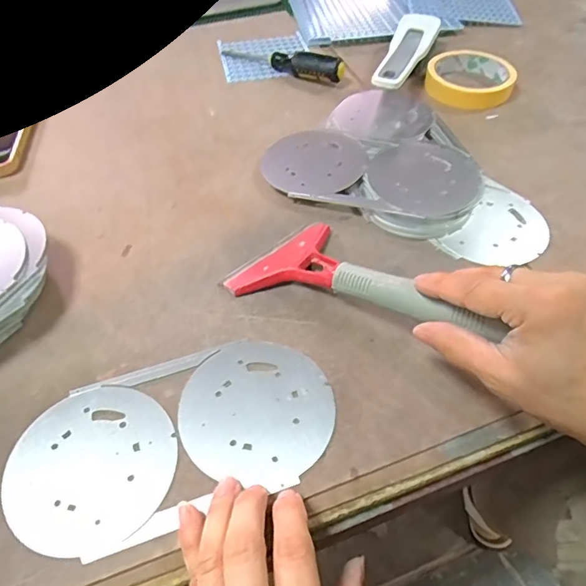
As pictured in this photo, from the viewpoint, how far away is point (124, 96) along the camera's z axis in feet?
1.79

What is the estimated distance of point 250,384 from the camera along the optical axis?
30.9cm

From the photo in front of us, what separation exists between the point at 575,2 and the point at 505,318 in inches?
27.28

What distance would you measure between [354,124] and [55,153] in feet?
0.98

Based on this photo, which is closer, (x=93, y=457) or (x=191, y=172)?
(x=93, y=457)

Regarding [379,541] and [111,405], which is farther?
[379,541]

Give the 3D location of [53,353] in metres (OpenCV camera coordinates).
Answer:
(-0.163, 0.041, 0.326)

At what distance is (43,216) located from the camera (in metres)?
0.41

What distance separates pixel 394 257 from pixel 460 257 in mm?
51

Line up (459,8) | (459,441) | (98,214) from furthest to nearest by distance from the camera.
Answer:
(459,8), (98,214), (459,441)

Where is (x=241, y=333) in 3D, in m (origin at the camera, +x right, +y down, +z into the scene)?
(-0.036, 0.029, 0.334)

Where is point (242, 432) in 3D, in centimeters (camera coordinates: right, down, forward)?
(-3.0, 8.4, 28.8)

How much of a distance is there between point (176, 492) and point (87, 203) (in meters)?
0.27

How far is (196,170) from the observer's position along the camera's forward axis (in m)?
0.46

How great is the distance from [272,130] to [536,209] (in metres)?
0.26

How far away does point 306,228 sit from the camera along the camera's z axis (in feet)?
1.31

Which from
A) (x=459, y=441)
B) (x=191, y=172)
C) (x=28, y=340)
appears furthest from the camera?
(x=191, y=172)

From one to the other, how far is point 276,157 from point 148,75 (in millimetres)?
232

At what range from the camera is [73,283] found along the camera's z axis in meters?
0.36

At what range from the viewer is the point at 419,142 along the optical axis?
1.503ft

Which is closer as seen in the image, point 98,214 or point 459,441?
point 459,441

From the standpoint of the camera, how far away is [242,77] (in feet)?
1.86

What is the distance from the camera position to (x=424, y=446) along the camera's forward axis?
0.928 feet
